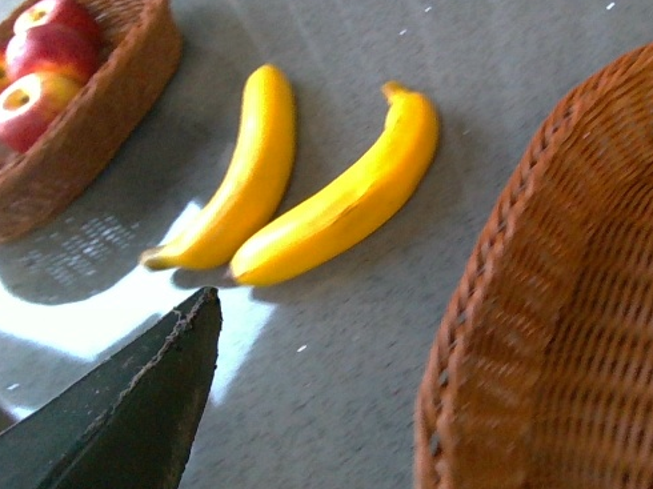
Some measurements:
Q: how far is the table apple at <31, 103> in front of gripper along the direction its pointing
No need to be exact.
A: 32 cm
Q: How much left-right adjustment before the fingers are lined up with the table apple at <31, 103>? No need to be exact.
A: Left 30 cm
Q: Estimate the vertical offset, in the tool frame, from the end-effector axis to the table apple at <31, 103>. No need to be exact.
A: Down 8 cm
